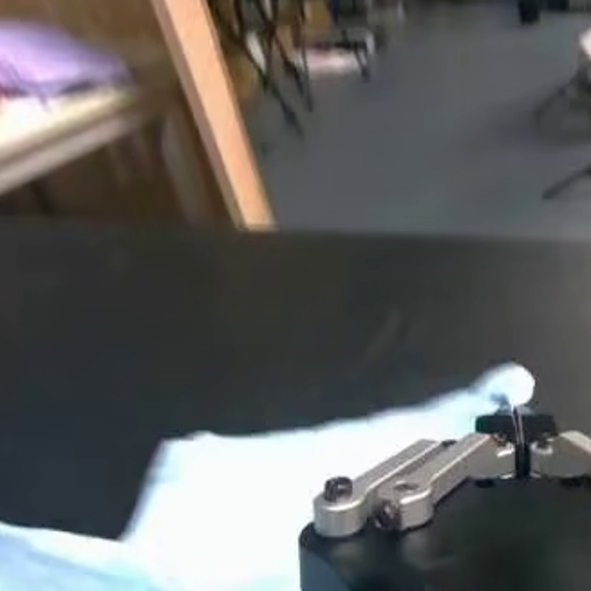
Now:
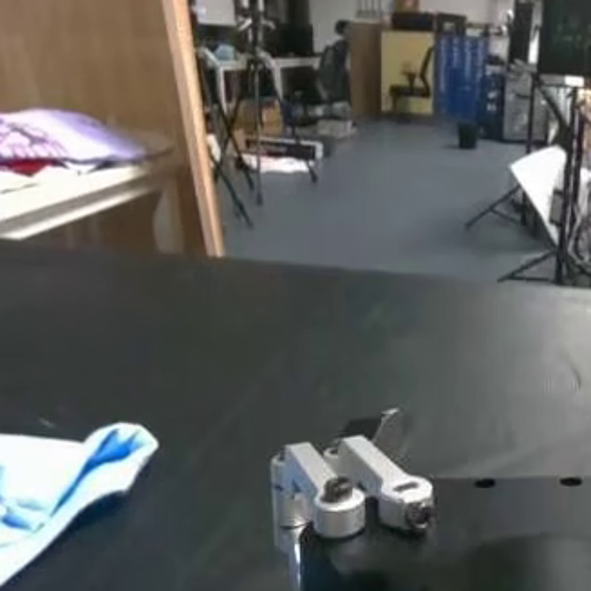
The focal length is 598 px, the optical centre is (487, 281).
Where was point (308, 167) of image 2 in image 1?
[359, 63]
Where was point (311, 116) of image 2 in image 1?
[360, 4]
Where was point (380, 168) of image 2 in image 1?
[436, 57]
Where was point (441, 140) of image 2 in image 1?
[500, 17]
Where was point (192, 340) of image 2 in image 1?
[83, 405]
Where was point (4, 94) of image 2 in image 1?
out of view
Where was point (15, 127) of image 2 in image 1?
out of view
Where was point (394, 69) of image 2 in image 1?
out of view
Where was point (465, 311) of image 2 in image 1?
[540, 312]
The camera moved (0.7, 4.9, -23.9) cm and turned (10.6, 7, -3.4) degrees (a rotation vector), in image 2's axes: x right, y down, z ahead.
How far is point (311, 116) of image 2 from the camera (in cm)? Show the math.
Same point in image 1: (360, 4)
Lens distortion: small
Corrected for the turn = (360, 4) rotated by (-10.6, -7, 3.4) degrees = (305, 114)
Shift in x = 305 − 311 = -6 px, too small to triangulate
Estimated depth ≈ 564.9 cm
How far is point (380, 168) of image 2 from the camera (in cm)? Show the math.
Same point in image 1: (436, 57)
Lens distortion: small
Corrected for the turn = (436, 57) rotated by (-10.6, -7, 3.4) degrees = (375, 169)
Shift in x = 375 − 380 = -5 px, too small to triangulate
Estimated depth ≈ 468.8 cm
